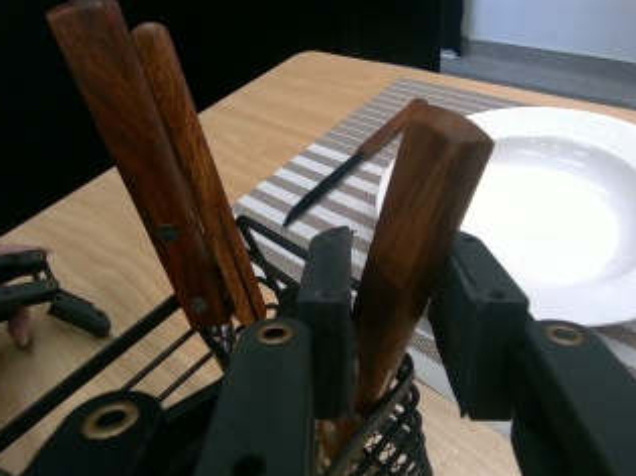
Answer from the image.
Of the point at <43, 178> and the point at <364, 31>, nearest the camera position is the point at <43, 178>.
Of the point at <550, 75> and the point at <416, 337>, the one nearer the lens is the point at <416, 337>.
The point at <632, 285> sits 22.1 cm from the camera.
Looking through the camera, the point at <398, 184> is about 8.1 cm away.
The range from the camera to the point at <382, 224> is 7.9 cm.
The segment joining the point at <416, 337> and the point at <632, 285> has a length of 12.2 cm.
